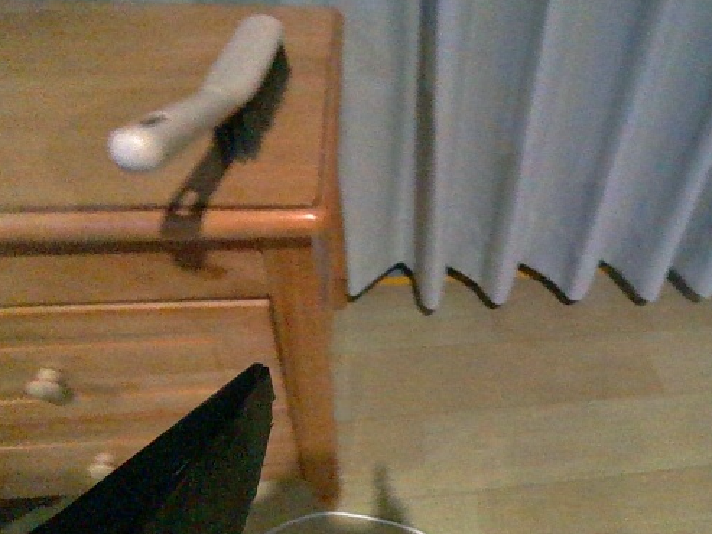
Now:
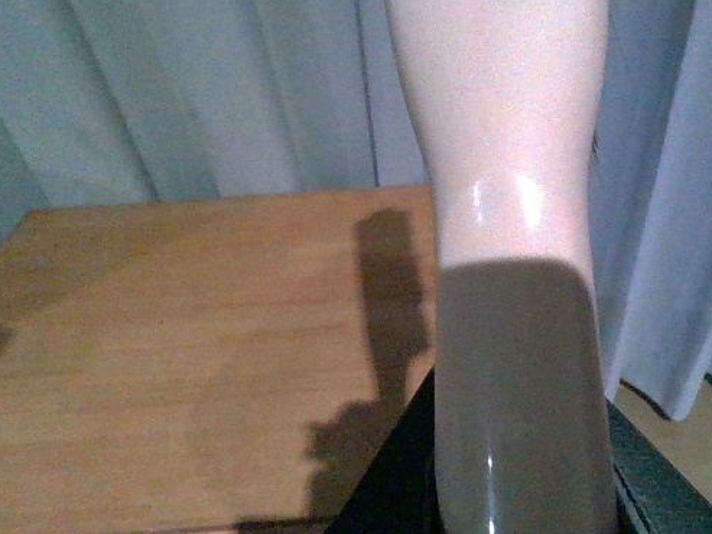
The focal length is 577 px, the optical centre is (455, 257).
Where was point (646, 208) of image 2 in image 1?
[539, 44]
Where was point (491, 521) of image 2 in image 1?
out of view
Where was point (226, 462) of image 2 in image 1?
[82, 177]
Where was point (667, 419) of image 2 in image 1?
[567, 305]
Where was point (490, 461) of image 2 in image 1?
out of view
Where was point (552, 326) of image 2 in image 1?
moved
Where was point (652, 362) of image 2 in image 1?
[552, 242]
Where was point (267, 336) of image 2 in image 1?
[143, 98]
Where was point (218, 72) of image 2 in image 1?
out of view
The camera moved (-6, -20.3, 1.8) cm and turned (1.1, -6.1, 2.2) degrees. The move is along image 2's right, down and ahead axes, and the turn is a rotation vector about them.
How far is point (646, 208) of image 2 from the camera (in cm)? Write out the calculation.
Match in image 1: (539, 44)
Lens distortion: small
With the camera's turn undone = (539, 44) rotated by (-1.1, 6.1, -2.2) degrees = (594, 48)
Disparity in y = 48 - 208 = -160 px
Pixels from centre = 48 - 257 = -209 px
Depth = (focal length * move down - pixels from centre * move ahead) / disparity = (577 * (-20.3) - (-209) * 1.8) / (-160) = (-11713.1 - (-376.2)) / (-160) = -11336.9 / (-160) = 70.9 cm
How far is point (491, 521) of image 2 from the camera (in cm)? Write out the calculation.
Match in image 1: out of view, so can't triangulate
Estimated depth ≈ 6.7 cm
